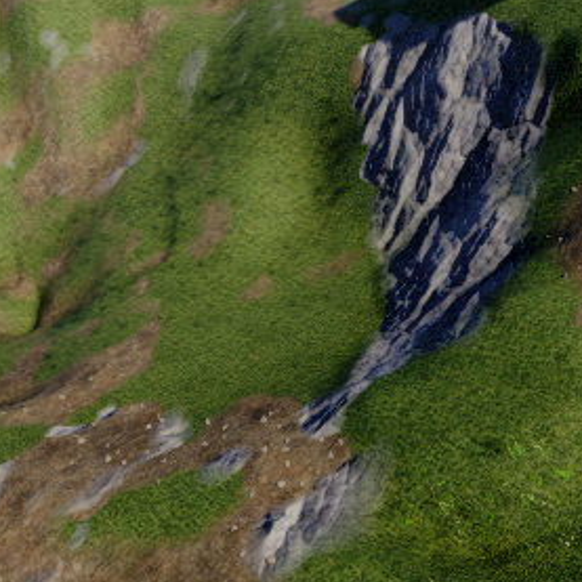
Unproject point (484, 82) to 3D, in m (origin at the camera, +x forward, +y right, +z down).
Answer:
(31.95, 8.80, -9.43)

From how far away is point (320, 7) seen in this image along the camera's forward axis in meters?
43.7

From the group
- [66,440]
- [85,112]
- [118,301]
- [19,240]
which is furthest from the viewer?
[85,112]

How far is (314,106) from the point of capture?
4039 cm

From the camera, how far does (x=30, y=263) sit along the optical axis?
44812mm

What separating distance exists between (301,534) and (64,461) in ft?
35.2

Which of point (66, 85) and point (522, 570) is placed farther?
point (66, 85)

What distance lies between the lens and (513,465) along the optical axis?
18.5 metres

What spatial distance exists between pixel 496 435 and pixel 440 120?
18811 mm

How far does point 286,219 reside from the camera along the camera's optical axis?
37169 millimetres

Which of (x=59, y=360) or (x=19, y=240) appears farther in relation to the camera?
(x=19, y=240)

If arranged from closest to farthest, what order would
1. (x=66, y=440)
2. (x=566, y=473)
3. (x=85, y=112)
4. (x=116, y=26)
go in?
(x=566, y=473) → (x=66, y=440) → (x=85, y=112) → (x=116, y=26)

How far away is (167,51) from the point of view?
163ft

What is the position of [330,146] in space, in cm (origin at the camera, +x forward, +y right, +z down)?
(3893, 218, -811)

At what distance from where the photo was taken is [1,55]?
52752mm

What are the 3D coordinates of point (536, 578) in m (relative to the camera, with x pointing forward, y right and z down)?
(16.43, 6.02, 7.12)

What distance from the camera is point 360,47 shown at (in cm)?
3915

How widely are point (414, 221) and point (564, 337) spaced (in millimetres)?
13203

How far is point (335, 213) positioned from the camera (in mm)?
36397

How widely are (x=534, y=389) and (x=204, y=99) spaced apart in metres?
33.4

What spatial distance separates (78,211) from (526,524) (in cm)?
3647

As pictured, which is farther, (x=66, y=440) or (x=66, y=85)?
(x=66, y=85)

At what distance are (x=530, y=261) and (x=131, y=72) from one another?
1425 inches
